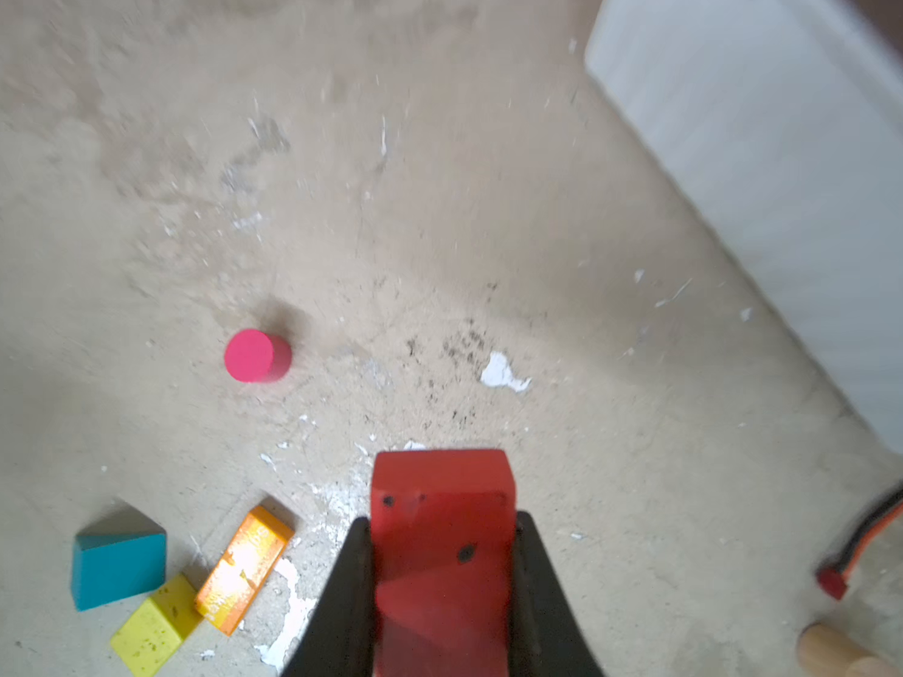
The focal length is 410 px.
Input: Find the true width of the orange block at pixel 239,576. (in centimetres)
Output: Maybe 2.8 centimetres.
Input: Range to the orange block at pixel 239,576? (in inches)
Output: I'd say 9.2 inches.
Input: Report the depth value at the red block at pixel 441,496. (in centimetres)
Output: Close to 8.2 centimetres.
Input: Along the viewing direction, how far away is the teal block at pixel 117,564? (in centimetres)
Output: Looks like 23.4 centimetres.
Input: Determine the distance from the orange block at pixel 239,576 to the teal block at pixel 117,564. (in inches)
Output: 2.8 inches
